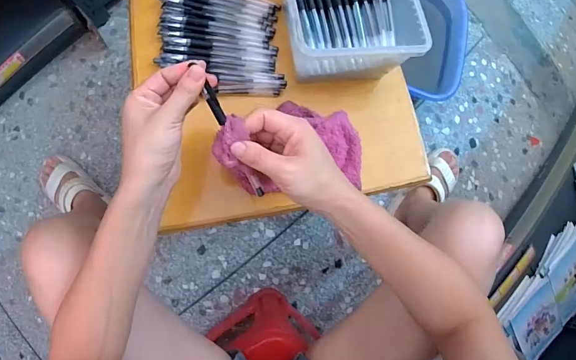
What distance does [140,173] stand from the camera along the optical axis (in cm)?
30.3

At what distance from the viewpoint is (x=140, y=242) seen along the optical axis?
32.5cm

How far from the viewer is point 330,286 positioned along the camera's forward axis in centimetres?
85.5

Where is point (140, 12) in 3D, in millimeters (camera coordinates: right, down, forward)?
(-195, -227, 459)

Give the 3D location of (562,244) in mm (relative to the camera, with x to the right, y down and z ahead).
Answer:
(683, 170, 762)

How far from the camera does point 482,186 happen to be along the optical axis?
0.931 m

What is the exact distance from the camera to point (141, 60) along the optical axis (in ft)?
1.488

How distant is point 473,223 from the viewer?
424 mm

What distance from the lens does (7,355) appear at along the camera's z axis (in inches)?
28.05

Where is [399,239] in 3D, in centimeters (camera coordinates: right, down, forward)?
(10.7, 5.7, 35.6)

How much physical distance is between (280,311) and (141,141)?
0.540m

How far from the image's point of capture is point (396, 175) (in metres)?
0.487

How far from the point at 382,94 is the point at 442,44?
540 millimetres

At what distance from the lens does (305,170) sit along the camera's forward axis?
343 millimetres
